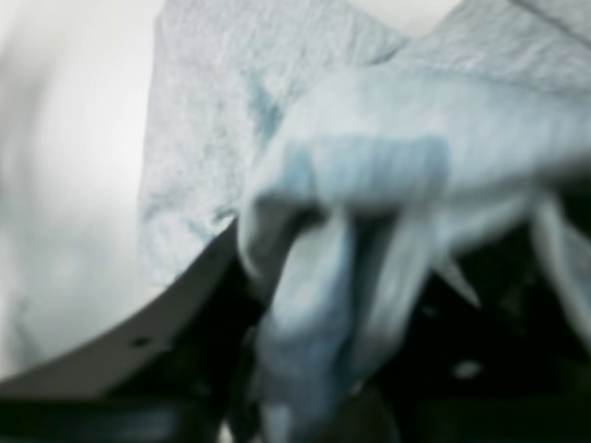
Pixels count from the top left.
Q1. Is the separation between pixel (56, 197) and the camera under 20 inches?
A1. Yes

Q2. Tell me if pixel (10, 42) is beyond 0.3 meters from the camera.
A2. No

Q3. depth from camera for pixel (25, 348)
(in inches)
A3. Roughly 9.3 inches from the viewpoint.

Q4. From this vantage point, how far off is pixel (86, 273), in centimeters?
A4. About 20.7 centimeters.

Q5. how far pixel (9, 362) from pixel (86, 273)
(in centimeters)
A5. Straight line: 10.4 centimeters.

